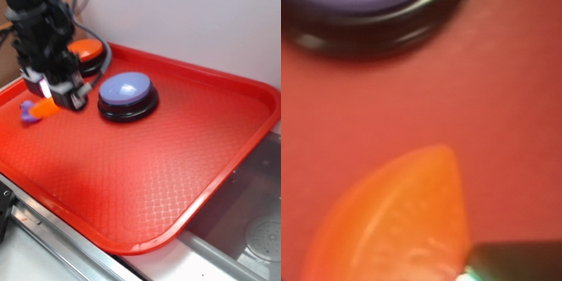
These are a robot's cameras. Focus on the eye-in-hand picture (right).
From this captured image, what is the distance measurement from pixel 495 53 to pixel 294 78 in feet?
0.248

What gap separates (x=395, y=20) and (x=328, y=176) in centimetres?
6.0

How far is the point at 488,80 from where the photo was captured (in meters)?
0.156

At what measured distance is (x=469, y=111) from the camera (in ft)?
0.505

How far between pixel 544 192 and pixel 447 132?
0.043 m

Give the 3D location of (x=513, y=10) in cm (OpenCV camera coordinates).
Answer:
(3.5, -5.0, 15.9)

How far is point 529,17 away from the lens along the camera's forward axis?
0.160 metres

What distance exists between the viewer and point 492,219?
15.3 cm

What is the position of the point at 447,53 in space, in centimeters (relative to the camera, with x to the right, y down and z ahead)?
(1.0, -3.3, 15.4)

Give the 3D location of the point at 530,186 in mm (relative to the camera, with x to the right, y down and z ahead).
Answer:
(41, 17, 155)

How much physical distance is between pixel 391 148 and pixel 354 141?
0.014 m

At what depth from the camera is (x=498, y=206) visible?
0.503 feet

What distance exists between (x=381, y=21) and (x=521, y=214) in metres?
0.086

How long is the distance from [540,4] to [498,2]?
0.017 meters

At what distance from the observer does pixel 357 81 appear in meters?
0.149

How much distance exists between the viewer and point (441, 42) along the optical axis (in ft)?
0.506

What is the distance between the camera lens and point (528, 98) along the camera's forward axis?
0.157 meters

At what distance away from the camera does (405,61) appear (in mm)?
152
